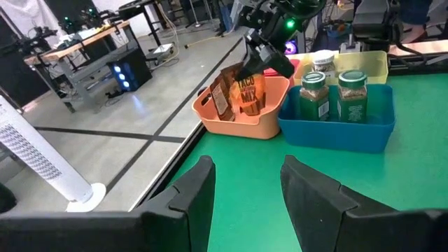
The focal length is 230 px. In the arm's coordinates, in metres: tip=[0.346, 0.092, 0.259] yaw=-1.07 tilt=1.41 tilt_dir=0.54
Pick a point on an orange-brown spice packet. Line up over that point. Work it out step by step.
Orange-brown spice packet: at (249, 92)
Where the gripper would land: below the image
Error right in the image ≈ 0.013 m
Error up in the image ≈ 0.362 m
Image right, in the arm's axes = (cos(yaw), sin(yaw)) = (cos(-1.07), sin(-1.07)) = (0.480, -0.877)
Image up, in the arm's axes = (-sin(yaw), cos(yaw)) = (0.877, 0.480)
Move = error right · image right + error up · image up = 0.013 · (0.480, -0.877) + 0.362 · (0.877, 0.480) = (0.324, 0.162) m
New position = tip + move = (0.346, 0.092) + (0.324, 0.162) = (0.670, 0.254) m
Length of the move = √(0.324² + 0.162²) = 0.362 m
Already lined up (within 0.02 m)? 0.362 ≥ 0.02, so no
